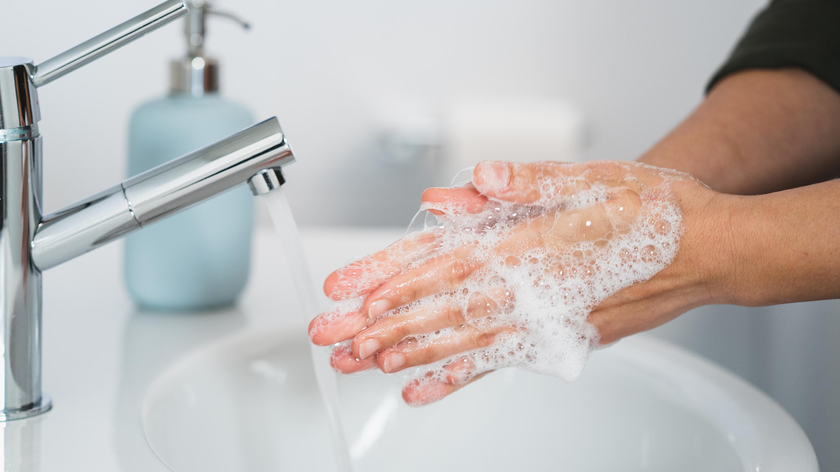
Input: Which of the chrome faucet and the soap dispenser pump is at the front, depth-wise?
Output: the chrome faucet
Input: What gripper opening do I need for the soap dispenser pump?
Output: approx. 2.7 in
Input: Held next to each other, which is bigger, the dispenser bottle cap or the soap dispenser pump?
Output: the soap dispenser pump
